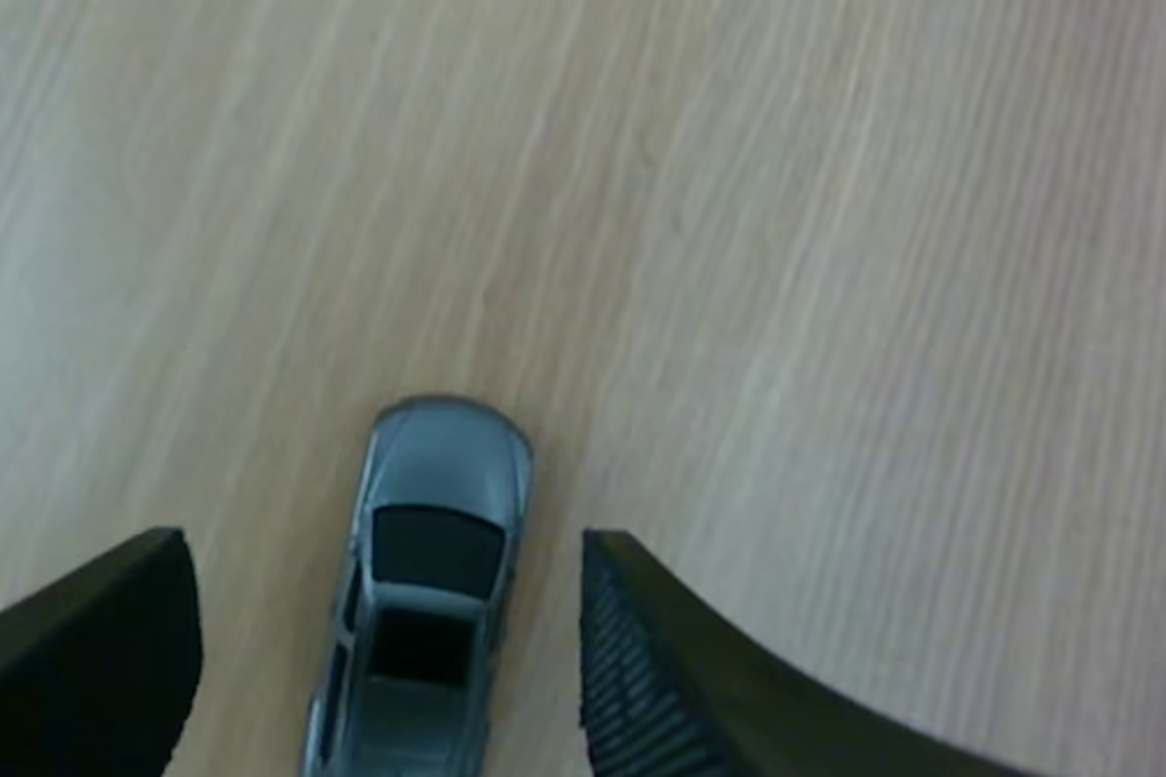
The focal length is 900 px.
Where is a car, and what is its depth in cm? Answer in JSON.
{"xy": [399, 711], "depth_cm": 12.6}
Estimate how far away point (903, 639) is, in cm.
15.3
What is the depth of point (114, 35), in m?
0.16
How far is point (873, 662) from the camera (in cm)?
15.2
